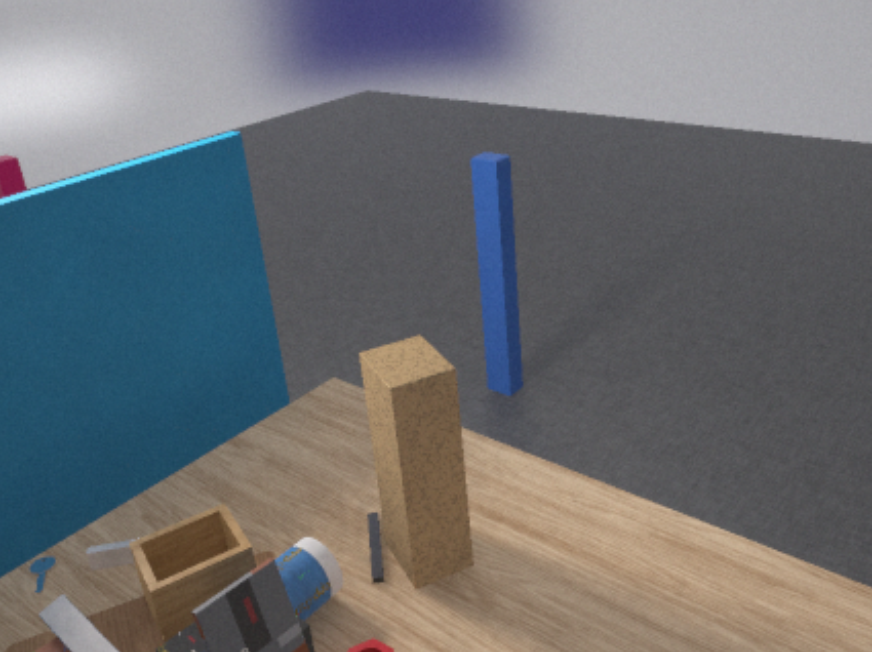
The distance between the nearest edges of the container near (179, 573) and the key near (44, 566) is 10.4 cm.
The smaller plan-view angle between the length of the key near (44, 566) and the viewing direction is 5°.
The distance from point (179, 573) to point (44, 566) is 20.6 cm.
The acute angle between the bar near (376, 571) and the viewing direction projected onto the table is 4°.
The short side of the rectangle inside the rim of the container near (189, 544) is 6.1 cm.
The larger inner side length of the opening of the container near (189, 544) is 7.5 cm.
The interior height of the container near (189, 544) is 5.5 cm.
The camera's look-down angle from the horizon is 27°.
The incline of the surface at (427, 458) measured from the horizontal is 90°.
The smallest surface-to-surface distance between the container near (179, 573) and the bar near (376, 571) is 10.2 cm.
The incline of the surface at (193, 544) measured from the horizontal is 90°.
